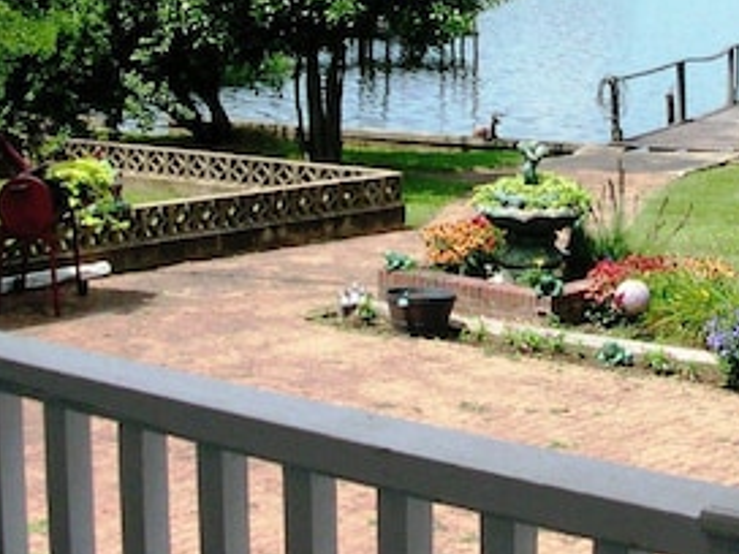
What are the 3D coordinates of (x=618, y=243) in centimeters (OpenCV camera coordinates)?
(153, -21, 1028)

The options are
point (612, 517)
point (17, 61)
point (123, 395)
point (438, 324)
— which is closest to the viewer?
point (612, 517)

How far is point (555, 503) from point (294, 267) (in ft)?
33.0

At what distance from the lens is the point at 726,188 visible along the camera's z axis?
50.5 ft

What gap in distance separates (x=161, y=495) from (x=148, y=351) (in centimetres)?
694

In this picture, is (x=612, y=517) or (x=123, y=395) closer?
(x=612, y=517)

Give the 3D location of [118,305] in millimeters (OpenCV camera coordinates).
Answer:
(-1430, 158, 9911)

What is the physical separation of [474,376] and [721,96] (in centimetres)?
2715

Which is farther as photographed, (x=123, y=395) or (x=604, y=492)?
(x=123, y=395)

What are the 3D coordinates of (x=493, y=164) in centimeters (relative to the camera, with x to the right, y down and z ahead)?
(138, -126, 1885)

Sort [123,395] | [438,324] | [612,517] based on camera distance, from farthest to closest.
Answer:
[438,324], [123,395], [612,517]

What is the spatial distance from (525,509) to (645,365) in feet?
23.1

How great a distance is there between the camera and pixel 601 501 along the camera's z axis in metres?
1.32

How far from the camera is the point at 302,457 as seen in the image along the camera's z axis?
1.55 m

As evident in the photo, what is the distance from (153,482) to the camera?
1.74m

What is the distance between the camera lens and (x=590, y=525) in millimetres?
1335

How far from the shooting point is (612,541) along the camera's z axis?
4.33ft

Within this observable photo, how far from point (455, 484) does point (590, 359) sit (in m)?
7.20

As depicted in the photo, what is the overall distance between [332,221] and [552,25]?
3818cm

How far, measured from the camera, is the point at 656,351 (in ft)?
27.2

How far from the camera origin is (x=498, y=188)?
1017 cm

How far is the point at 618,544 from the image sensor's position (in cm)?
132

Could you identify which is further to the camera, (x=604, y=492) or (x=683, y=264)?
(x=683, y=264)
